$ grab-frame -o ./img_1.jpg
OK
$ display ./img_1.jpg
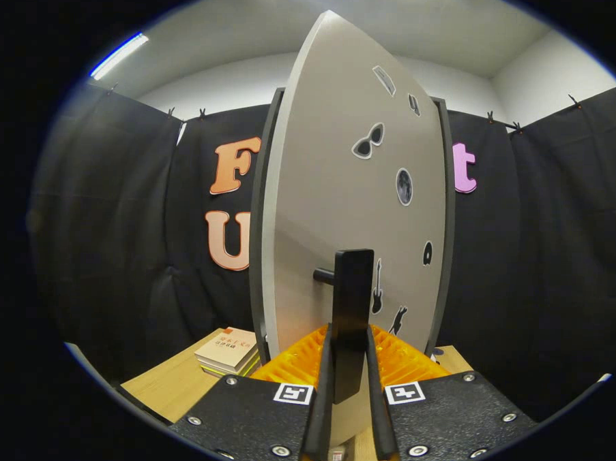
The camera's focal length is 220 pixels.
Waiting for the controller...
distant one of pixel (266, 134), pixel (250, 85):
Pixel (250, 85)
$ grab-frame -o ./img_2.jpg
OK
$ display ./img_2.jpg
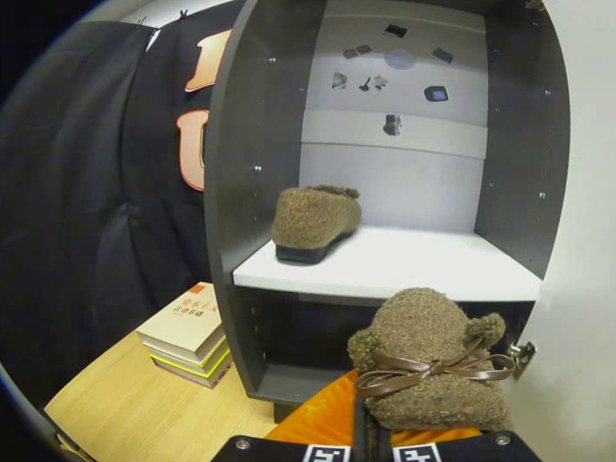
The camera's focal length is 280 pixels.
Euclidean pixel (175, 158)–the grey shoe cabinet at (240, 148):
65.2 cm
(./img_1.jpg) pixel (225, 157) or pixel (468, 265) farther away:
Pixel (225, 157)
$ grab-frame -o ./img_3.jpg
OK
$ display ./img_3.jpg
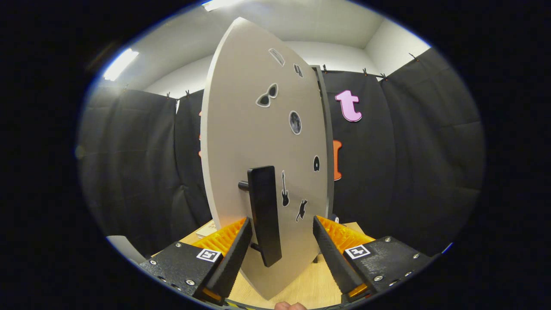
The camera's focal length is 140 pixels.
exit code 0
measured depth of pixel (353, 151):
87.2 cm
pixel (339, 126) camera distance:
88.3 cm
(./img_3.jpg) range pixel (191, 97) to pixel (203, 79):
27.4 cm
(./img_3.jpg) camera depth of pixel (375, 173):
84.3 cm
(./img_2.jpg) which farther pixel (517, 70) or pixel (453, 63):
Pixel (453, 63)
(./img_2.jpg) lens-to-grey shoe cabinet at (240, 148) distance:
27.3 cm
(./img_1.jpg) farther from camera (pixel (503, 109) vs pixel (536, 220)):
Pixel (503, 109)
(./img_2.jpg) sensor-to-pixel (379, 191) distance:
48.4 cm
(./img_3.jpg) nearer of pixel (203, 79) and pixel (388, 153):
Pixel (388, 153)
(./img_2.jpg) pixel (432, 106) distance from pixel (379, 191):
21.0 cm
